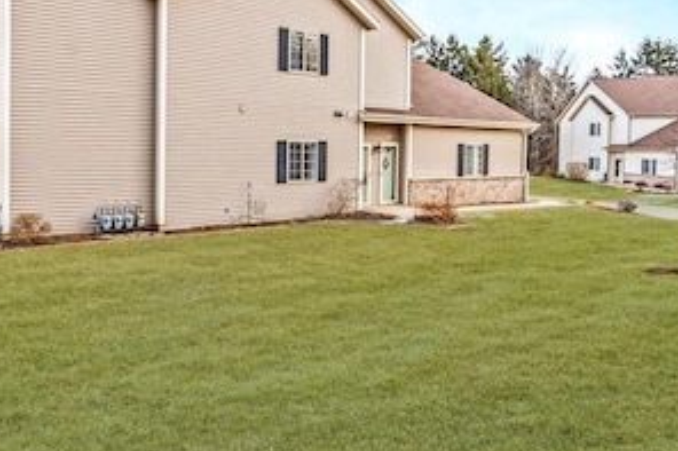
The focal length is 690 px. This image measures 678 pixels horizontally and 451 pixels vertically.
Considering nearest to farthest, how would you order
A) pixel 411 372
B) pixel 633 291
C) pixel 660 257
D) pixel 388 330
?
1. pixel 411 372
2. pixel 388 330
3. pixel 633 291
4. pixel 660 257

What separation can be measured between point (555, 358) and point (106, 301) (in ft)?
18.2

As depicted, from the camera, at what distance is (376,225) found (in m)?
18.2

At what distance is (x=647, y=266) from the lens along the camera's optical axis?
14.3 m

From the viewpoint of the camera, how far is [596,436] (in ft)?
20.3

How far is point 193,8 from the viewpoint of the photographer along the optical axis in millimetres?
15948

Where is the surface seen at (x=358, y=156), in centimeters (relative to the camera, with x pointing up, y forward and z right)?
(205, 2059, 46)

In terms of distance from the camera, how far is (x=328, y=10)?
62.8ft

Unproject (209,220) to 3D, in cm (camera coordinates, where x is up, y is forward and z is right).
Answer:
(12, 1664, -318)

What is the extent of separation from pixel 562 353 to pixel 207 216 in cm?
1003

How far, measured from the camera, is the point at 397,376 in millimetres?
7191

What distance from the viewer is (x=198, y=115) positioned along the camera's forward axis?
16.2 metres

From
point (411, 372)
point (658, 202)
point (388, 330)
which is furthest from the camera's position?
point (658, 202)

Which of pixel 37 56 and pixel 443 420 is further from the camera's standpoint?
pixel 37 56

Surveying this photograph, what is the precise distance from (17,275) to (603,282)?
31.2ft

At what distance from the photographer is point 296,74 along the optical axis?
1840 cm

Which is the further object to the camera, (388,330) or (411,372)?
(388,330)

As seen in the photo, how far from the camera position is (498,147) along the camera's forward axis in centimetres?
2711

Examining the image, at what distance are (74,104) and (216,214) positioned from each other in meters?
4.44

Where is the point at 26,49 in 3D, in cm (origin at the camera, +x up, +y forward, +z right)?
(376, 1347, -665)

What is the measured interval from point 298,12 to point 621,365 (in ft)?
42.9

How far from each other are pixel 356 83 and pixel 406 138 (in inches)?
142
